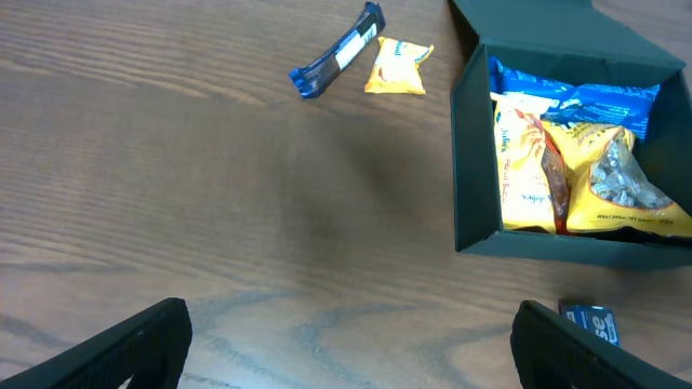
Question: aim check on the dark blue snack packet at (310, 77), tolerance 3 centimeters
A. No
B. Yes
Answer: A.

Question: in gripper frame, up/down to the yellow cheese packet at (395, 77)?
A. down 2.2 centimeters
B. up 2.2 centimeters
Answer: B.

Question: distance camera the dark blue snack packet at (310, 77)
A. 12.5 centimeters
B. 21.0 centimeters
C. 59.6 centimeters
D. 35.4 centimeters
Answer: D.

